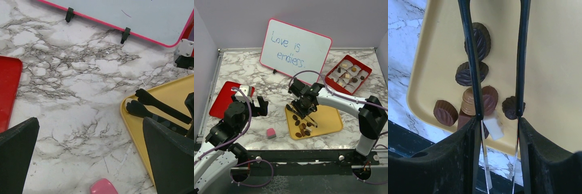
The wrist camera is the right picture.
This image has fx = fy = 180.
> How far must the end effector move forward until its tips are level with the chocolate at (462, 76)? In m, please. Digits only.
0.053
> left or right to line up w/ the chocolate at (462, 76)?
left
